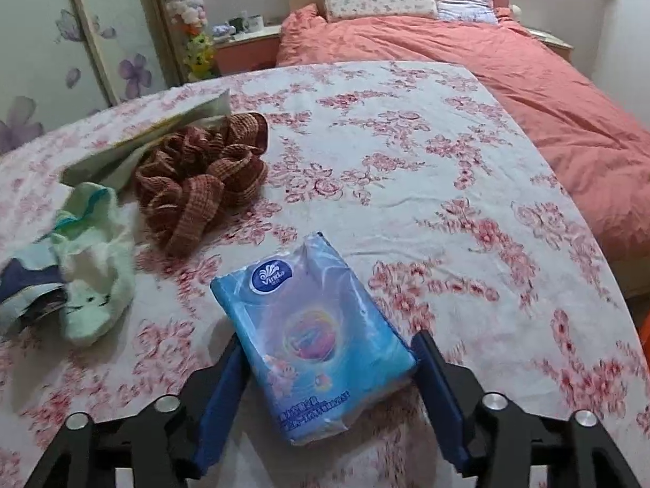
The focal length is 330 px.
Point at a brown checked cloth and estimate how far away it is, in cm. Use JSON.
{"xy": [233, 169], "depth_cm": 16.6}
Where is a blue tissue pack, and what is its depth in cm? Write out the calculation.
Pixel: (320, 346)
Edge pixels: (252, 368), (375, 306)
Size in the image = √((375 − 252)² + (368 − 306)²) = 138 px
True size ≈ 4.5 cm
Depth = focal length × true size ÷ size in the image = 330 × 4.5 ÷ 138 = 10.8 cm
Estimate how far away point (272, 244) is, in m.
0.162
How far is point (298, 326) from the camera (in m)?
0.106
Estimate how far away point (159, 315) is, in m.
0.140
